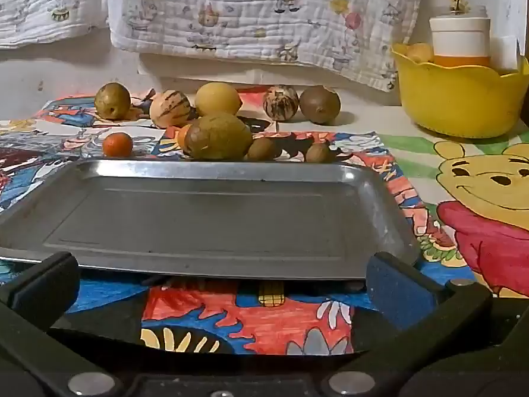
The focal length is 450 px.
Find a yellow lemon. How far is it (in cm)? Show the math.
Location: (216, 97)
Edges: (194, 100), (240, 98)
Apparent size = √((240 - 194)² + (100 - 98)²) = 46 px
Real size ≈ 6.2 cm
Distance = focal length × real size / apparent size = 450 × 6.2 / 46 = 60.7 cm
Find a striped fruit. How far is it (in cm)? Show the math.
Location: (169, 108)
Edges: (150, 110), (190, 107)
Apparent size = √((190 - 150)² + (110 - 107)²) = 40 px
Real size ≈ 5.2 cm
Distance = focal length × real size / apparent size = 450 × 5.2 / 40 = 58.5 cm
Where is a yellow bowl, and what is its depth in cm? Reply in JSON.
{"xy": [465, 102], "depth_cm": 46.6}
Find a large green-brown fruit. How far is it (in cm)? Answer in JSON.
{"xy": [218, 136], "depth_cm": 43.7}
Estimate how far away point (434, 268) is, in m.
0.240
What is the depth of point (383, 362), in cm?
5.9
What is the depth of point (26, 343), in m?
0.063
